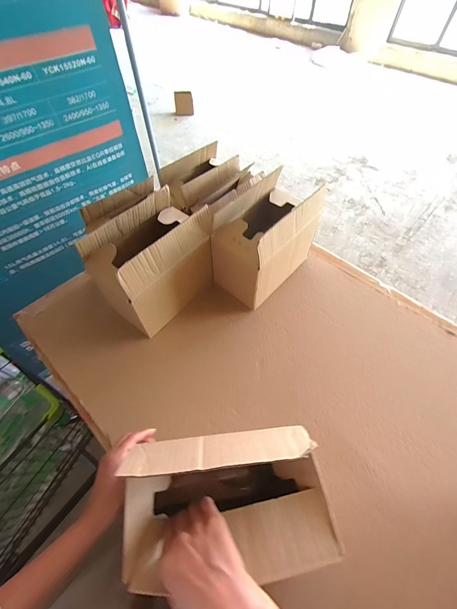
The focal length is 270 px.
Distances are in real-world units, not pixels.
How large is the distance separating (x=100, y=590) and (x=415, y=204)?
2.586 meters

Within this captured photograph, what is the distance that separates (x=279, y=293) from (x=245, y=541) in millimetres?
483

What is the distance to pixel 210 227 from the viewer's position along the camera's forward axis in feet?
1.772

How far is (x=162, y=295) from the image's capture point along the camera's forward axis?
54.7 centimetres

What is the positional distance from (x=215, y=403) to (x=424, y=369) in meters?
0.444

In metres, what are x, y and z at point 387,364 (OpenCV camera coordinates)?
(0.341, 0.128, 0.571)

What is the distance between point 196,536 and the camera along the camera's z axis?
0.271 meters

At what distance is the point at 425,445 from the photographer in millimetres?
486

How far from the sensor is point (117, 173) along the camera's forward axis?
877mm

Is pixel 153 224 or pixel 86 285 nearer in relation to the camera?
pixel 153 224

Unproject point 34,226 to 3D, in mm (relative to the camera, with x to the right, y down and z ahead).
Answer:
(-599, -242, 821)

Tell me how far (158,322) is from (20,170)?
577mm

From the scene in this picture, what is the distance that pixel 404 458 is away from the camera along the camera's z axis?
474 millimetres

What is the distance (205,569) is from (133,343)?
45.8 centimetres

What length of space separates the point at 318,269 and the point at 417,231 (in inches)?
65.43

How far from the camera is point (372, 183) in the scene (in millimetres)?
2156

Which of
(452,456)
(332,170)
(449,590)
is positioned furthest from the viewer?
(332,170)

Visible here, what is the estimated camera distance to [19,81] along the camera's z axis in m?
0.604

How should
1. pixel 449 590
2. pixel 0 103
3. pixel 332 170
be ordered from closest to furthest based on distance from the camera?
1. pixel 449 590
2. pixel 0 103
3. pixel 332 170

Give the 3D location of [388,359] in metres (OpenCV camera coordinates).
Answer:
(0.346, 0.119, 0.576)

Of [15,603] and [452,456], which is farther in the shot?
[452,456]

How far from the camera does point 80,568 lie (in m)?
0.536

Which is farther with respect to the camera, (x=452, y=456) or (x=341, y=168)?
(x=341, y=168)
